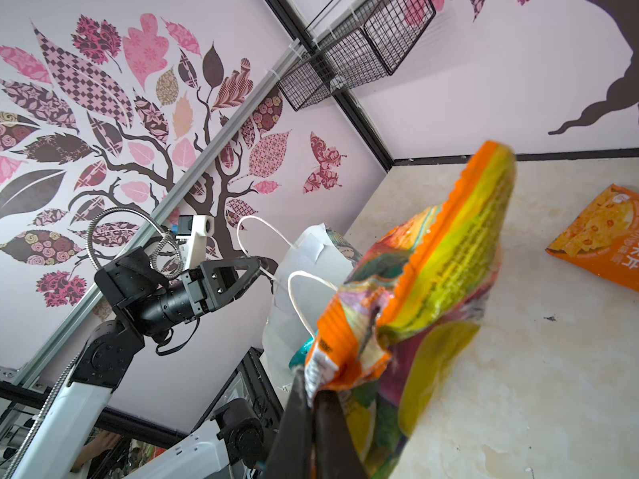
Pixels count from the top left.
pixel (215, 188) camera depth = 70.5 centimeters
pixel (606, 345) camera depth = 34.4 centimeters
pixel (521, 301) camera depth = 43.1 centimeters
